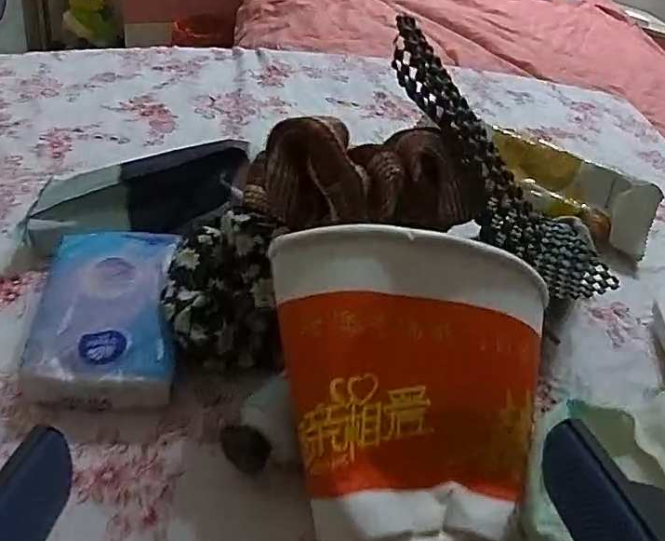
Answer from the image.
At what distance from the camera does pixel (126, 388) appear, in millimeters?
173

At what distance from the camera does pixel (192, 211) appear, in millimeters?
238

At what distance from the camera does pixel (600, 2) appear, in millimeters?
1900

